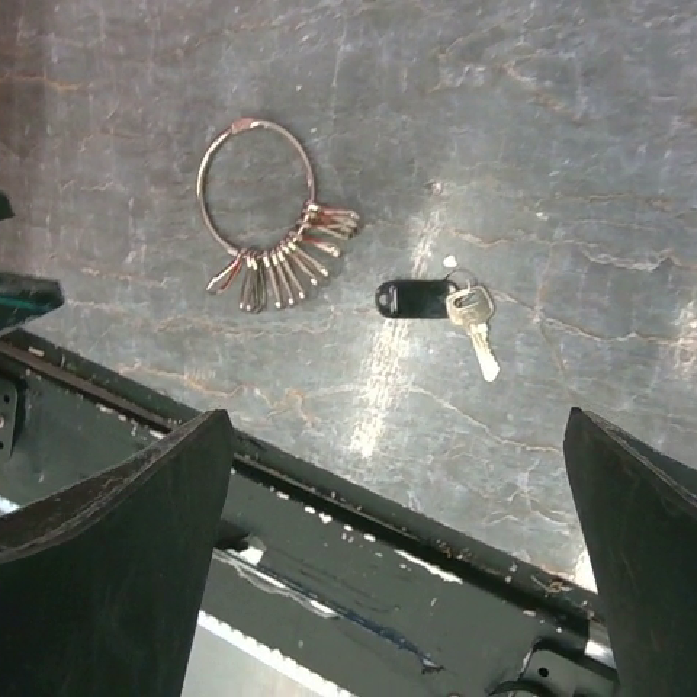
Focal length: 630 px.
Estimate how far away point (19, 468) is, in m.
0.490
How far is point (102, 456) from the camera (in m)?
0.460
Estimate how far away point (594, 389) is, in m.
0.332
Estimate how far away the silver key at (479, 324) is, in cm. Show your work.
Real span ≈ 4.7 cm
Opposite edges: (461, 288), (499, 365)
Span in the image = √((499 - 461)² + (365 - 288)²) = 86 px
Distance from the camera = focal length × real span / span in the image = 630 × 4.7 / 86 = 34.4 cm
